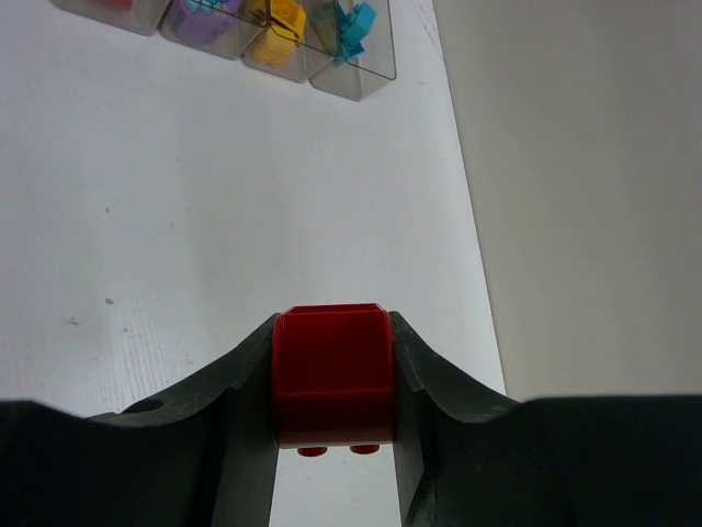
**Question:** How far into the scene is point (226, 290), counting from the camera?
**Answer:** About 38.3 cm.

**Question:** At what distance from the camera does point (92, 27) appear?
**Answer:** About 34.2 cm.

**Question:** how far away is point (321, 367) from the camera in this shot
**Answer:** About 11.5 cm.

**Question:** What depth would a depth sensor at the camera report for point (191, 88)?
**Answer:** About 38.8 cm.

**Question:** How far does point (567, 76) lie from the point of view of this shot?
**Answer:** About 52.1 cm.

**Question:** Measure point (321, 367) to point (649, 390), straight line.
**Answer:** About 52.8 cm.

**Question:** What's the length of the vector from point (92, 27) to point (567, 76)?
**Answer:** About 50.3 cm.

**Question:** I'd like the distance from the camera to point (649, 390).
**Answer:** About 49.3 cm.

